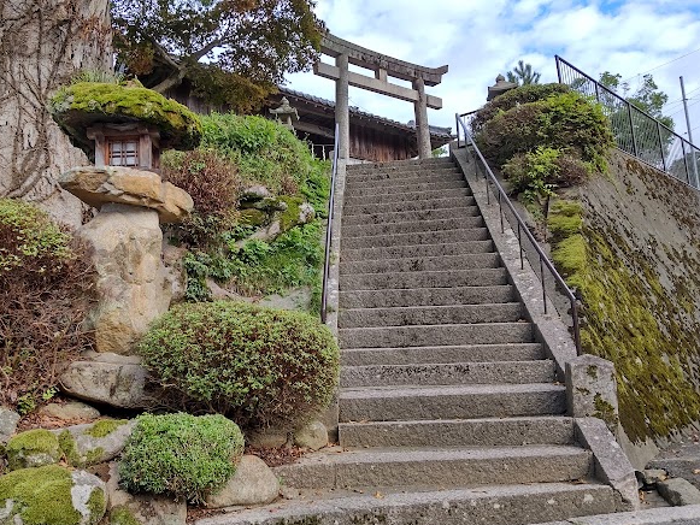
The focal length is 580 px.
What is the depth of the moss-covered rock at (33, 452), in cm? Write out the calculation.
Edges: (5, 453), (59, 443)
Real size: about 31.5 cm
Apparent size = sqrt((59 - 5)^2 + (453 - 443)^2) = 55 px
Depth = focal length * real size / apparent size = 580 * 31.5 / 55 = 332.2 cm
